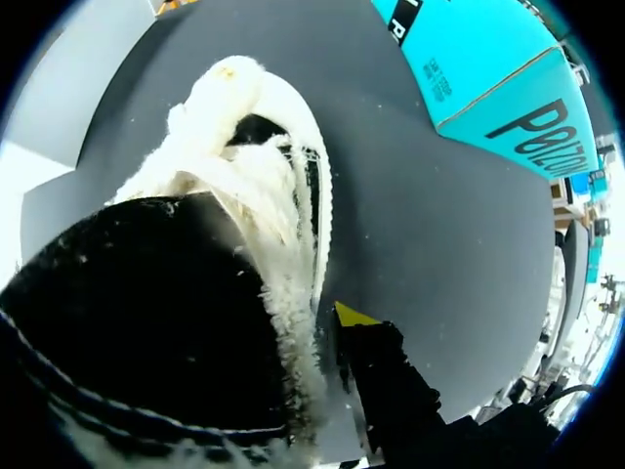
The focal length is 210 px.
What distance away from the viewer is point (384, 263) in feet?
0.458

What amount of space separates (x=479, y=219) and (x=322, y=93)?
0.186 meters

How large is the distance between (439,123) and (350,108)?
0.083 m

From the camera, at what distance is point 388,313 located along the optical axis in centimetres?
13.8

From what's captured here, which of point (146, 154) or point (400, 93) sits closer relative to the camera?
point (146, 154)

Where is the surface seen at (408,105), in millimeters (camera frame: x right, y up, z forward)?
(88, 117, 150)

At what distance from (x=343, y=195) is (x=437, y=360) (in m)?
0.178

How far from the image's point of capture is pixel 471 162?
6.16 inches

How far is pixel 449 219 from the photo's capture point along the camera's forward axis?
0.149 m

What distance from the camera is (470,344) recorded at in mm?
149

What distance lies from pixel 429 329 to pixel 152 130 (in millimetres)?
294

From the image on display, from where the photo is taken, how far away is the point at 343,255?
0.136 metres

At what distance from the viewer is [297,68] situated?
0.139m

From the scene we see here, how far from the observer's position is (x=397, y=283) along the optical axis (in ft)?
0.460

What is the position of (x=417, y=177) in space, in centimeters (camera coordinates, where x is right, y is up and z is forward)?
(8.3, 4.4, 14.6)

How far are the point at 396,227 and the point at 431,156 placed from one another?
0.074 meters

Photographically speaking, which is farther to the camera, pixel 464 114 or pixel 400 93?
pixel 400 93

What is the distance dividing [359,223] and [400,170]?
0.181ft

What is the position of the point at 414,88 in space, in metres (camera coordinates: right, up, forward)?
(0.102, 0.144, 0.153)

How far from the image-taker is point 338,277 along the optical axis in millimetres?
135
